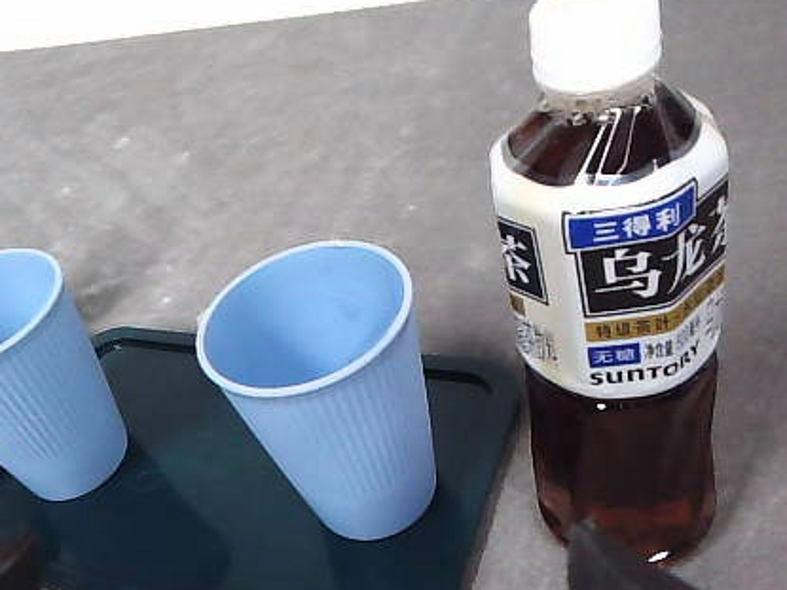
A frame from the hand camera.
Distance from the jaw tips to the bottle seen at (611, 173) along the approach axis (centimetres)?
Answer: ~11 cm.
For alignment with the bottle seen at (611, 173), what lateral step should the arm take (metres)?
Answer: 0.07 m right.
